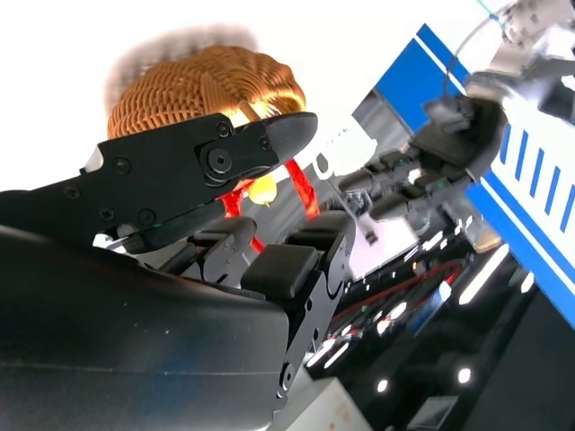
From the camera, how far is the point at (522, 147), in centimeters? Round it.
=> 101
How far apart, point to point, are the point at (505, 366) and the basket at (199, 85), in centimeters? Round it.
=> 369
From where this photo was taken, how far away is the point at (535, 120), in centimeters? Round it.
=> 96
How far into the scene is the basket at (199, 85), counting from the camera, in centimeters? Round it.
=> 26
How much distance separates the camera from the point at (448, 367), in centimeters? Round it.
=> 342
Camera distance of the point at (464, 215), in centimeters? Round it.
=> 146
